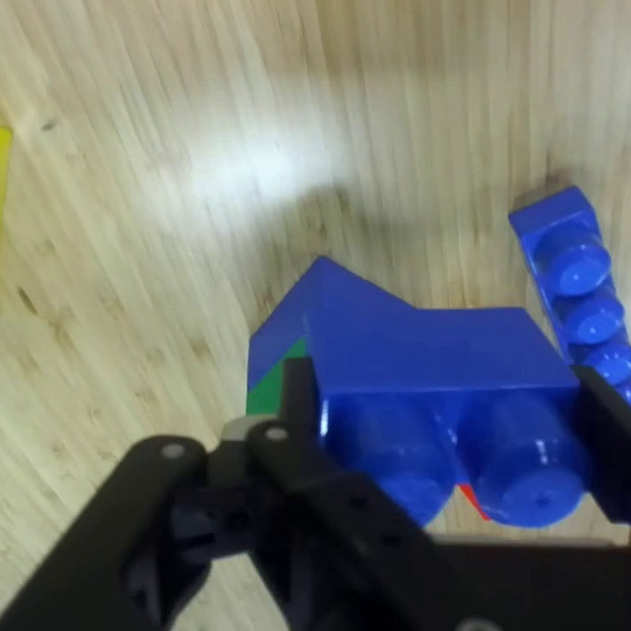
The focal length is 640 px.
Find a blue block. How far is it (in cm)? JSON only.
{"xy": [556, 222], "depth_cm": 26.9}
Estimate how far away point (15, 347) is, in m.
0.33
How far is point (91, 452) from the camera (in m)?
0.38
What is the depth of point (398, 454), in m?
0.13
